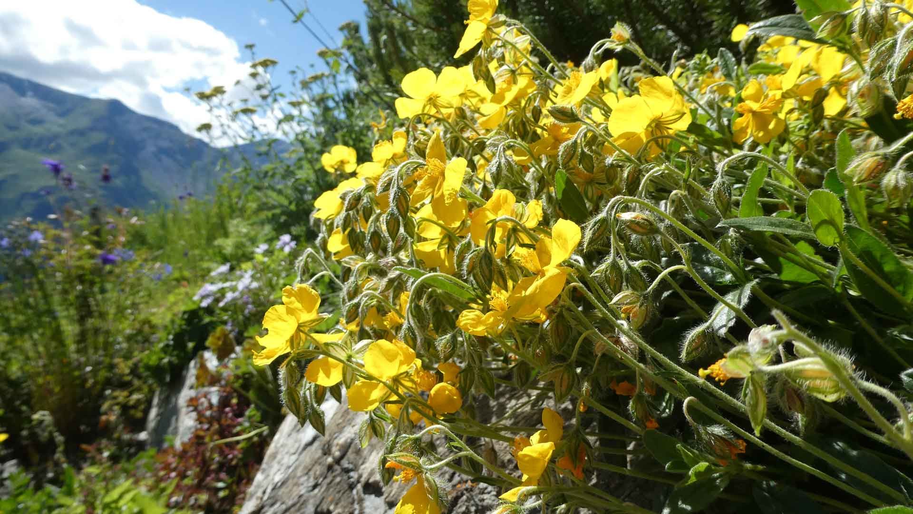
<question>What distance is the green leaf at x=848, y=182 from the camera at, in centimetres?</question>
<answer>I'd estimate 17.0 cm.</answer>
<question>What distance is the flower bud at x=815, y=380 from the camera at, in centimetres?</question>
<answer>I'd estimate 12.1 cm.</answer>
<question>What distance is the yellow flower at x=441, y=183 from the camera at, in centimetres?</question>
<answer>I'd estimate 20.2 cm.</answer>
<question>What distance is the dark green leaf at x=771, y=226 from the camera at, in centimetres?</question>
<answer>I'd estimate 16.5 cm.</answer>
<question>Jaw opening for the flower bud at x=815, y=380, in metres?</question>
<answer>About 0.006 m across.</answer>
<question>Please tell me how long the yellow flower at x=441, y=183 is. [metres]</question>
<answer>It measures roughly 0.029 m.</answer>
